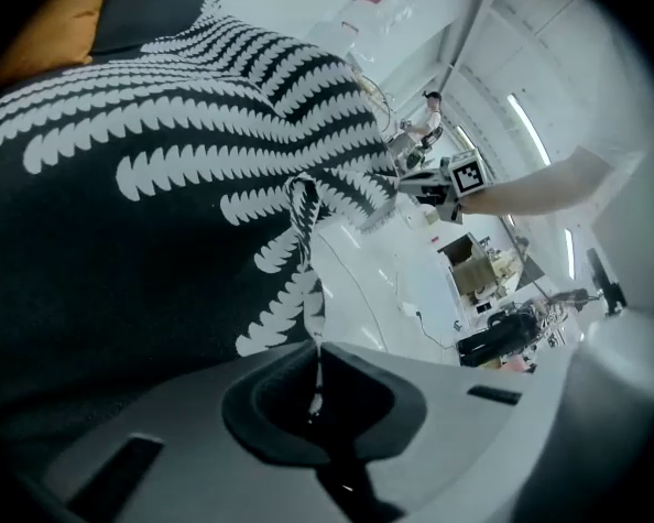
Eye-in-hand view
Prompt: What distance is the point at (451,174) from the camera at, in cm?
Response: 28.3

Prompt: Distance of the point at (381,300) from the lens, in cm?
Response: 97.6

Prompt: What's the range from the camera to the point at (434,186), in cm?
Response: 32.9

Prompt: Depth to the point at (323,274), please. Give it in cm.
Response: 80.0

